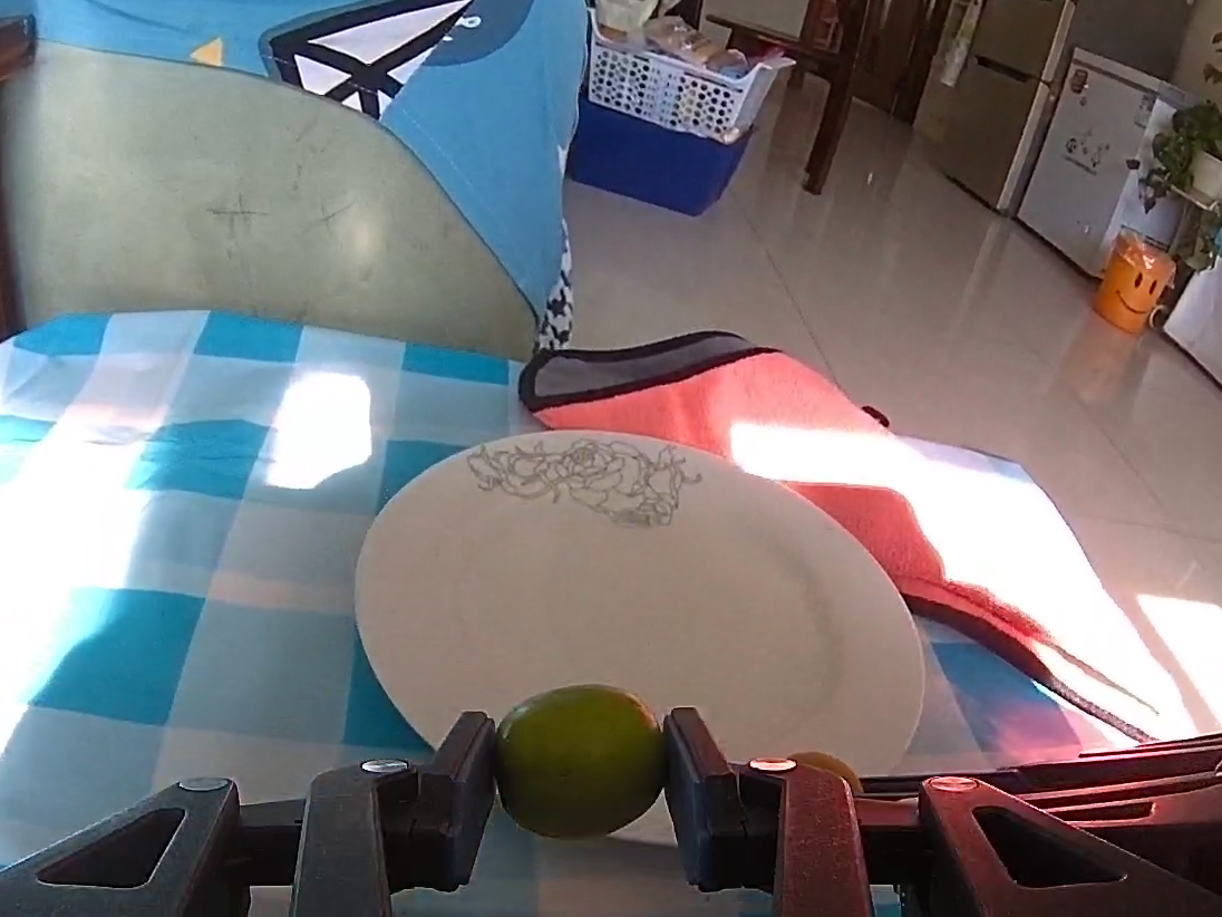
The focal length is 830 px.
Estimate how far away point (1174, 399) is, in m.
1.669
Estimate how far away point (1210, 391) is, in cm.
182.0
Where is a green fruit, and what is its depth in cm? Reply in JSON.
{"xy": [581, 753], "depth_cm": 13.1}
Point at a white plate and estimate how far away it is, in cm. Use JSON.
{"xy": [562, 557], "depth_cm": 31.3}
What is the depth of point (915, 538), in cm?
33.6
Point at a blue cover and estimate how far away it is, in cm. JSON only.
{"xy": [438, 18], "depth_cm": 33.0}
